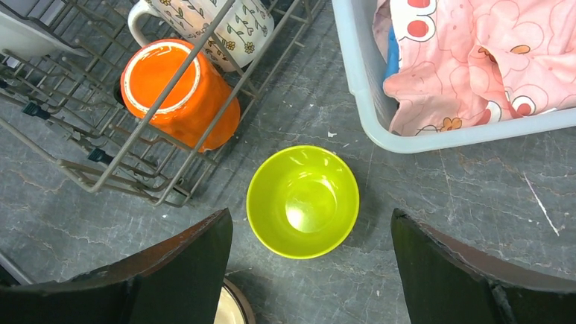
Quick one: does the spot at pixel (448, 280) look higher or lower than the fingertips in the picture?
Lower.
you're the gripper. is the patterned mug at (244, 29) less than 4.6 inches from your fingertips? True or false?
False.
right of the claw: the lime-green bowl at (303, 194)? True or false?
False.
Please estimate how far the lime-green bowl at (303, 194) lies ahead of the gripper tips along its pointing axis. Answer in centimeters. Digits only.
13.5
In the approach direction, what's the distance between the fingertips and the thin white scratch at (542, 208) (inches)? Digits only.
4.0
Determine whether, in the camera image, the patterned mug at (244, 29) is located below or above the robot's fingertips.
Above.
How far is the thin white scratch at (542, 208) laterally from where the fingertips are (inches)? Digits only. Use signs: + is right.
+9.2
